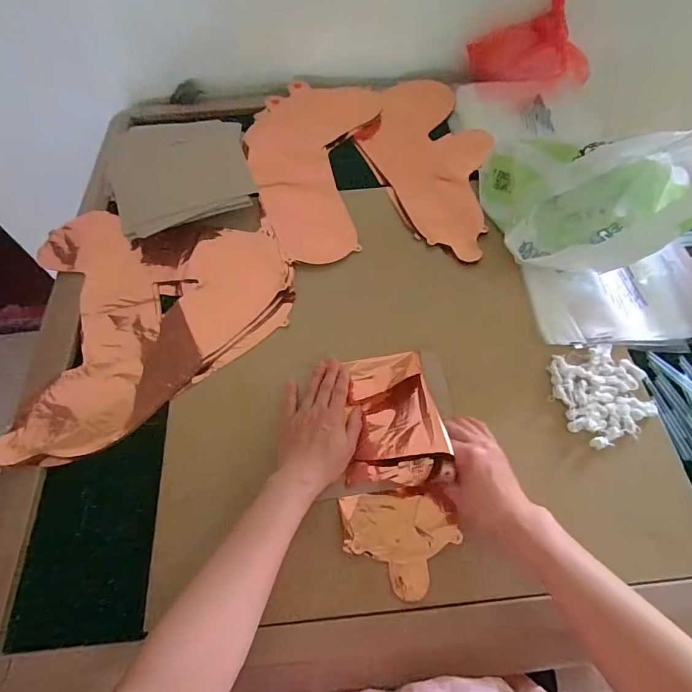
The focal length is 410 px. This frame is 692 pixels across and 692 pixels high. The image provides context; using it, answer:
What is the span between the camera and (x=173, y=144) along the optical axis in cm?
68.9

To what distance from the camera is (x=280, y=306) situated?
56.6 centimetres

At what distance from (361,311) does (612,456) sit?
1.169ft

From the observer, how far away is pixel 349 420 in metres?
0.477

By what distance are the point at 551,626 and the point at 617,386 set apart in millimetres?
283

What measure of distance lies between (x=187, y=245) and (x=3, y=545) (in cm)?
42.7

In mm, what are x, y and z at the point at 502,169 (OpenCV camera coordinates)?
(247, -279, 644)

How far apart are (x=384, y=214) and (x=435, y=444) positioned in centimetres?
39.0

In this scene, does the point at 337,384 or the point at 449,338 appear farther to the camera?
the point at 449,338

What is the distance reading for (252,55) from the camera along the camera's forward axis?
81.3cm

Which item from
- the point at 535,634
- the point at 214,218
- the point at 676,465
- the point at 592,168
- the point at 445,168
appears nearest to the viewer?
the point at 535,634

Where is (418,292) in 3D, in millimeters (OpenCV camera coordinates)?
(107, -79, 602)

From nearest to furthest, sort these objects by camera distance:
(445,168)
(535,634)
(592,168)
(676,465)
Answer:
(535,634), (676,465), (592,168), (445,168)

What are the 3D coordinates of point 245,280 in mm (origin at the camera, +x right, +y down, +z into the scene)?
(-145, -95, 585)

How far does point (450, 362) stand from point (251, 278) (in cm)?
30.8

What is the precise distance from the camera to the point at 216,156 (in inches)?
27.03

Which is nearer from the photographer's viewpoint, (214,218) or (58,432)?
(58,432)

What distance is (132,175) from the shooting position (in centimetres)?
64.6

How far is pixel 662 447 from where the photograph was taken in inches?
18.58

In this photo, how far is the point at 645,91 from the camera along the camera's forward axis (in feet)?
3.727

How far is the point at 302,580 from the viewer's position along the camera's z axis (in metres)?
0.421

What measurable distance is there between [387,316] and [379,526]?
11.10 inches
